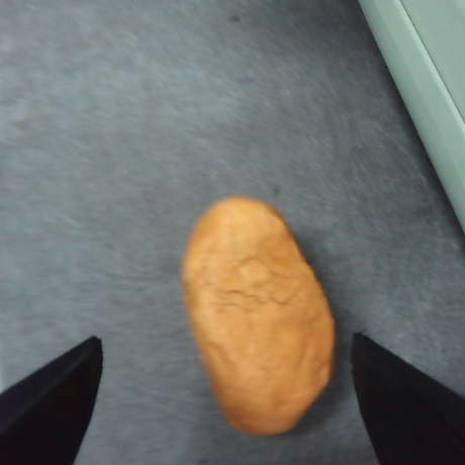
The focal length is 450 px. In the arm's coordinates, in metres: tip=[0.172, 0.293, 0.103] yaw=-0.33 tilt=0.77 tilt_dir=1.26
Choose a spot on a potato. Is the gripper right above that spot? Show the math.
Potato: pixel (259, 311)
Where the gripper would land: (229, 368)
Offset right in the image ≈ 0.011 m
Offset up in the image ≈ 0.018 m
Image right, in the arm's axes = (cos(yaw), sin(yaw)) = (cos(-0.33), sin(-0.33)) = (0.946, -0.324)
Image up, in the arm's axes = (-sin(yaw), cos(yaw)) = (0.324, 0.946)
Move = offset right · image right + offset up · image up = 0.011 · (0.946, -0.324) + 0.018 · (0.324, 0.946) = (0.016, 0.013) m
Goal = tip + move = (0.172, 0.293) + (0.016, 0.013) = (0.188, 0.306) m
Length of the move = √(0.016² + 0.013²) = 0.021 m
Lined up (within 0.02 m)? 0.021 ≥ 0.02, so no
